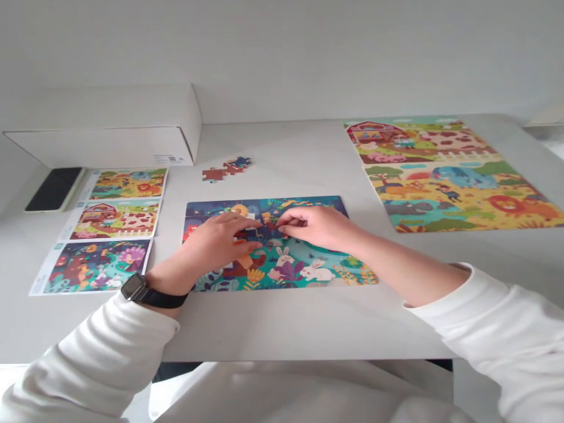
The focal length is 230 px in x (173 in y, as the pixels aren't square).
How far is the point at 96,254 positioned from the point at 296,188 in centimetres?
41.7

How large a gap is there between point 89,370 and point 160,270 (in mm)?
144

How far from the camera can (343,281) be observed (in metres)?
0.37

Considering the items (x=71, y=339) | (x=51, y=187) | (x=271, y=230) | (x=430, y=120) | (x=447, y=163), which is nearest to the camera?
(x=71, y=339)

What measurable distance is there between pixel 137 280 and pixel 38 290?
22.9 centimetres

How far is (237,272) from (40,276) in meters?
0.34

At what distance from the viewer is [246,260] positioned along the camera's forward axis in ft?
1.24

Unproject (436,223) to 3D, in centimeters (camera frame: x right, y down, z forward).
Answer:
(28.0, 3.3, 47.4)

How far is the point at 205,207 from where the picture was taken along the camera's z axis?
44.6cm

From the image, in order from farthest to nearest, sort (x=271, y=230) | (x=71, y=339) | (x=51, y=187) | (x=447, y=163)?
1. (x=447, y=163)
2. (x=51, y=187)
3. (x=271, y=230)
4. (x=71, y=339)

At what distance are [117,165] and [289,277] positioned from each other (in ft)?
1.68

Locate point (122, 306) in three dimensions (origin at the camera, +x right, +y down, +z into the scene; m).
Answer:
(-0.187, 0.148, 0.235)

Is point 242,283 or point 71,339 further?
point 242,283

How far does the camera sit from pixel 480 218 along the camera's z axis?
1.619ft

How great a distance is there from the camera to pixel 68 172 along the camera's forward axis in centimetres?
48.0

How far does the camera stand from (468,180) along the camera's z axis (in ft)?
1.84

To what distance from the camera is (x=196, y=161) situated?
1.768 ft

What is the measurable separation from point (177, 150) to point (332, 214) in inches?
15.11

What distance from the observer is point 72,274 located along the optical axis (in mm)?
328

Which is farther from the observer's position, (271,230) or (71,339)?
(271,230)

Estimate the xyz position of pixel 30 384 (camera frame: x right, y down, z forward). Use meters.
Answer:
(-0.244, 0.224, 0.173)

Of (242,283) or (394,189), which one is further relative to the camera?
(394,189)

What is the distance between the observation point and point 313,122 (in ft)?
2.32
